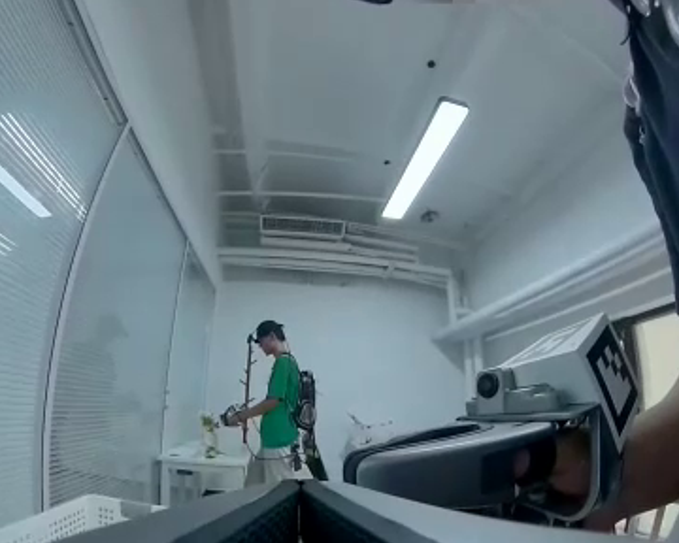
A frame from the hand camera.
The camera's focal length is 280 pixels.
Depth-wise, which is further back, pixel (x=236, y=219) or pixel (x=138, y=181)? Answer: pixel (x=236, y=219)
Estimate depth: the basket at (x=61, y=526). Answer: roughly 0.23m
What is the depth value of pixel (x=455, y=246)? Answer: roughly 3.72m
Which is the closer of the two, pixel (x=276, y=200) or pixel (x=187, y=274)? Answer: pixel (x=187, y=274)
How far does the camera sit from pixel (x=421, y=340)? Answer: roughly 3.53m
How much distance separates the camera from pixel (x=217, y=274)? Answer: roughly 3.10m
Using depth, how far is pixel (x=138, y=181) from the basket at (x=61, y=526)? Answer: roughly 1.58m
